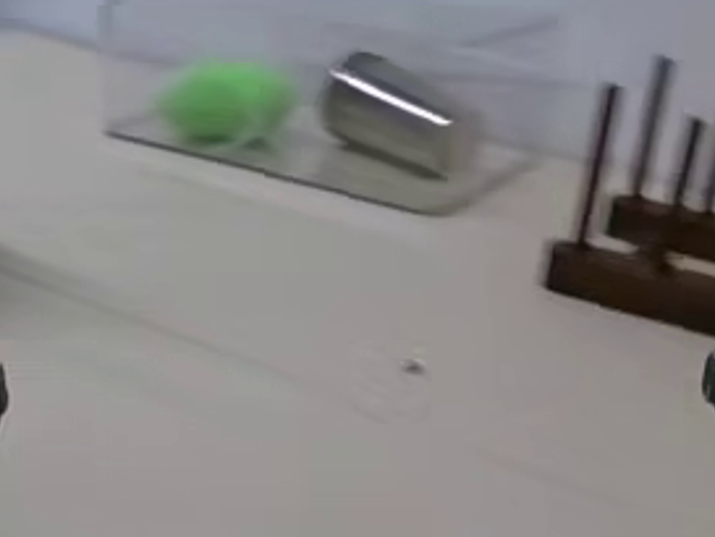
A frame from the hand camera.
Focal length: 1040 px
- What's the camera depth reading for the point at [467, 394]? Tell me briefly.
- Seen from the camera, the point at [467, 394] lies at a depth of 37.8 cm.
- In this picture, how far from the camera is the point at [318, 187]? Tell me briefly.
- The camera is separated from the point at [318, 187] by 57.7 cm.
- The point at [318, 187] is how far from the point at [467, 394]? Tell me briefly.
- Between the point at [467, 394] and the point at [318, 187], the distance is 22.8 cm.
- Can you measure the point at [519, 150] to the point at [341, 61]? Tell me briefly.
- The point at [519, 150] and the point at [341, 61] sit about 13.0 cm from each other.
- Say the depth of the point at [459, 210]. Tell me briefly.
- The point at [459, 210] is at a depth of 56.4 cm.
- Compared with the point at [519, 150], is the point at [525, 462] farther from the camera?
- Nope
